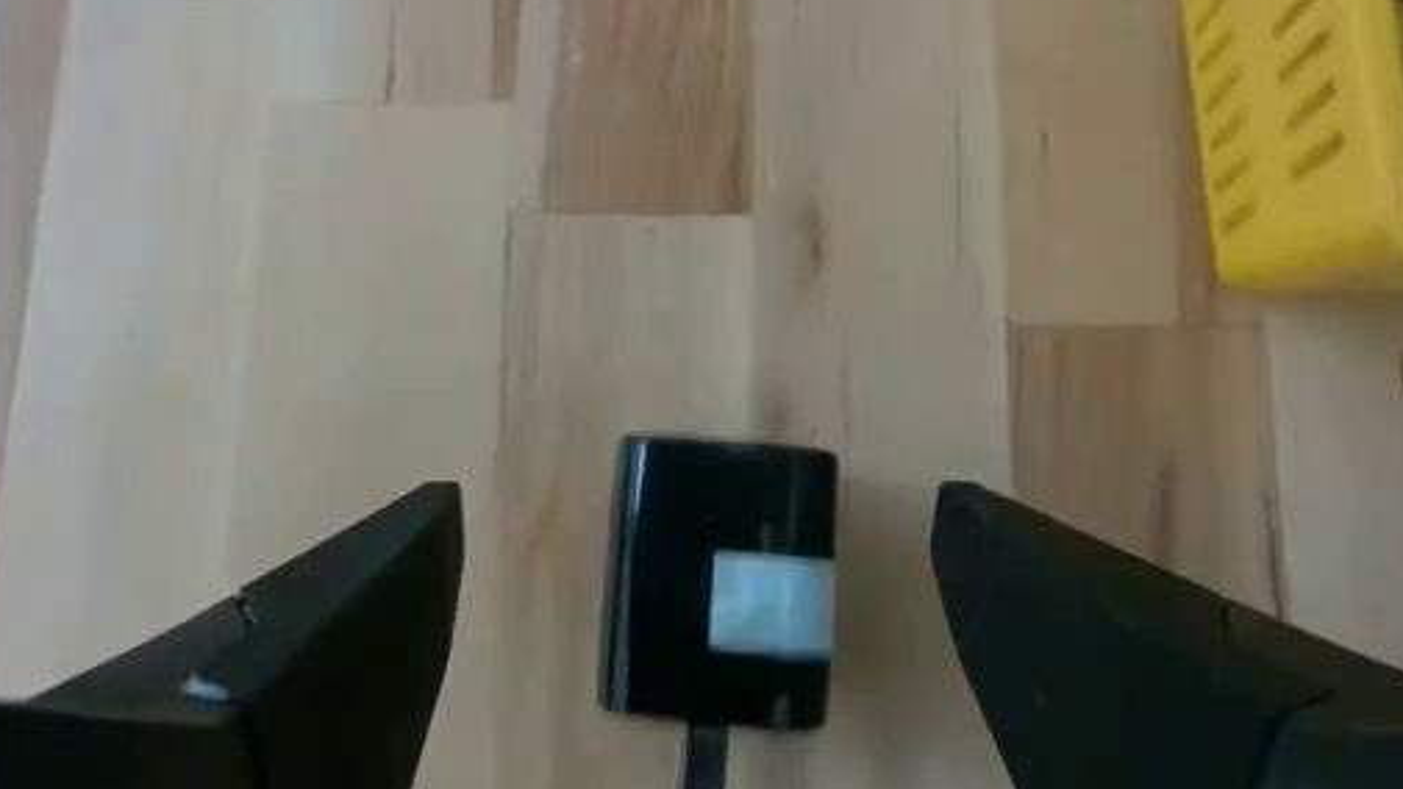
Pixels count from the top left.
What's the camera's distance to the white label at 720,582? The depth is 13.0 cm.
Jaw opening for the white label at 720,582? I'd put it at 1.9 cm.
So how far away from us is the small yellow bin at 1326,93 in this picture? It's about 11.3 cm away.
